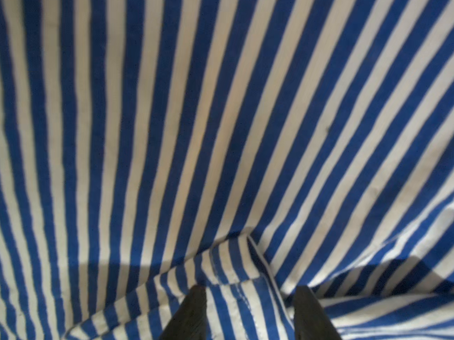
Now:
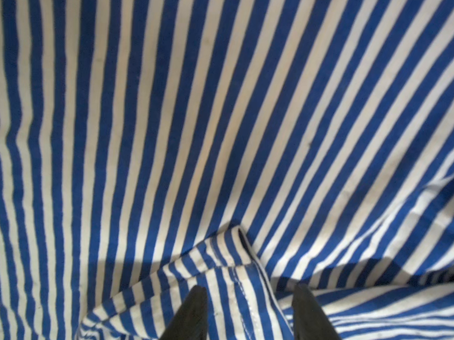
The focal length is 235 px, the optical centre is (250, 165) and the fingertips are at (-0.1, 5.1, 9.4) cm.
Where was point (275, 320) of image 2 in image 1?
[284, 333]
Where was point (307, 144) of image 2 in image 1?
[325, 130]
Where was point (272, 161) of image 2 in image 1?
[279, 153]
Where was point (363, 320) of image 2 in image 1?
[381, 331]
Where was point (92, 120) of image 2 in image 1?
[52, 106]
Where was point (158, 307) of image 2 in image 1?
[145, 328]
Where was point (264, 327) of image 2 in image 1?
out of view
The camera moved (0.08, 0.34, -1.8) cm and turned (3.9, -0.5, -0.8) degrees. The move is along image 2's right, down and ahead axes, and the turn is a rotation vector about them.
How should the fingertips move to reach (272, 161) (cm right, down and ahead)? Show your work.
In image 1: (279, 153)
Lens distortion: small
Without the rotation = (279, 153) rotated by (-3.9, 0.5, 0.8) degrees = (281, 169)
Disparity in x = 281 - 272 = 9 px, too small to triangulate
Estimated depth: about 10.2 cm
Right of the camera = (x - centre x) * depth / focal length = (272 - 250) * 10.2 / 235 = 1.0 cm
Down from the camera = (y - centre y) * depth / focal length = (161 - 165) * 10.2 / 235 = -0.2 cm
Offset = (right, down, depth) - fingertips = (1.0, -0.2, 10.2) - (-0.1, 5.1, 9.4) = (1.1, -5.3, 0.8) cm
Would closing now pinch that exact spot? no
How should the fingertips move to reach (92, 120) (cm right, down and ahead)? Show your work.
In image 1: (52, 106)
Lens distortion: small
Without the rotation = (52, 106) rotated by (-3.9, 0.5, 0.8) degrees = (59, 120)
Disparity in x = 59 - 92 = -33 px
Pixels from centre = 59 - 250 = -191 px
Depth = (focal length * move right - pixels from centre * move ahead) / disparity = (235 * 0.08 - (-191) * (-1.8)) / (-33) = (18.8 - 343.8) / (-33) = -325 / (-33) = 9.8 cm
Right of the camera = (x - centre x) * depth / focal length = (92 - 250) * 9.8 / 235 = -6.6 cm
Down from the camera = (y - centre y) * depth / focal length = (120 - 165) * 9.8 / 235 = -1.9 cm
Offset = (right, down, depth) - fingertips = (-6.6, -1.9, 9.8) - (-0.1, 5.1, 9.4) = (-6.5, -7.0, 0.4) cm
Would closing now pinch that exact spot? no
